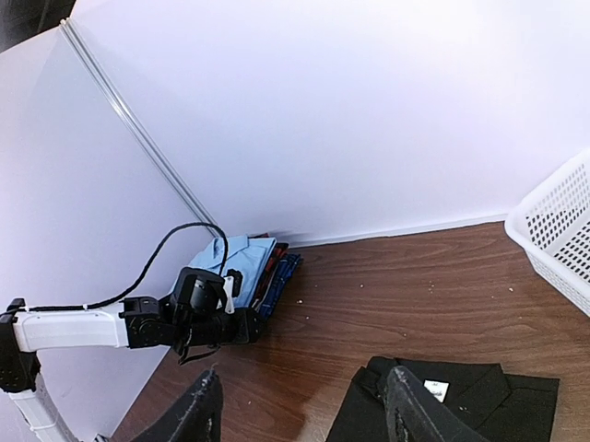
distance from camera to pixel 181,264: 90.1 cm
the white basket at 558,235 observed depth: 37.9 cm
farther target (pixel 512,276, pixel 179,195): pixel 179,195
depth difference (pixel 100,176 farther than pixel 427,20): 35.3 cm
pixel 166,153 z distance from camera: 86.6 cm
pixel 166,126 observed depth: 78.8 cm
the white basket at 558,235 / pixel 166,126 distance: 92.6 cm
